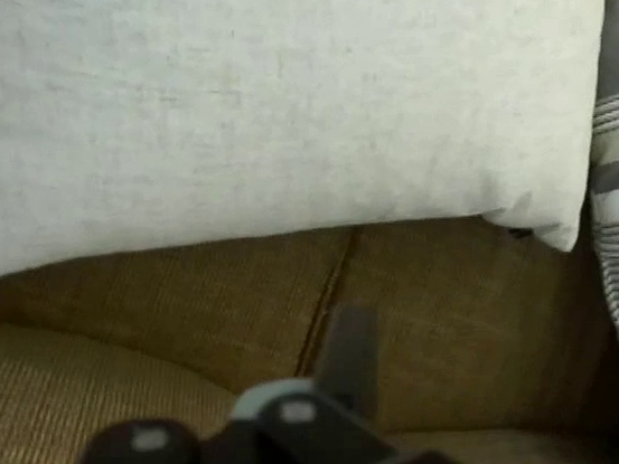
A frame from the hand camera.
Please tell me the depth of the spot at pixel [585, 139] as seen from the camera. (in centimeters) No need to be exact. Roughly 53cm from the viewpoint.
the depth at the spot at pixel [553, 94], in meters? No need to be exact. Roughly 0.49m from the viewpoint.
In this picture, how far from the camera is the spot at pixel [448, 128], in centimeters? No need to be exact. The depth is 47cm.
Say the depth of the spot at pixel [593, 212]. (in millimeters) The camera is 641mm from the spot at pixel [593, 212].
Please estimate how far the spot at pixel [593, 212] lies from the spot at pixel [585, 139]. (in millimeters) Approximately 128mm.
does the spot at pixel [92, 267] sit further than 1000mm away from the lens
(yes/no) no
